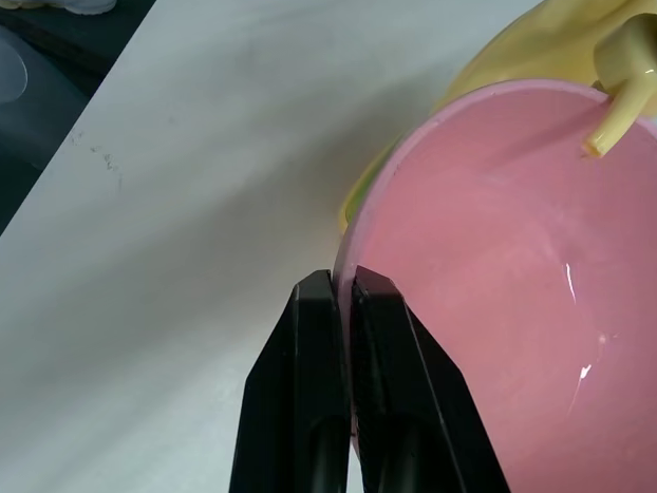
Can you measure the point at (304,134) to the point at (342,456), in millimetres?
Answer: 275
Can you measure the point at (345,416) to the point at (577,322), in millimetres?
Answer: 129
Can you measure the point at (391,341) to the point at (452,221), in millimetres?
Answer: 81
What depth would a depth sensor at the camera report for the point at (345,416), in millimetres?
Answer: 61
Verify: the point at (342,456) has smaller depth from the camera than the point at (577,322). (Y/N)
Answer: Y
depth of the point at (564,362)
Measure in millimetres.
Answer: 151
How far away does the point at (304,134) sit from the point where this was shot, in millimetres?
Answer: 311
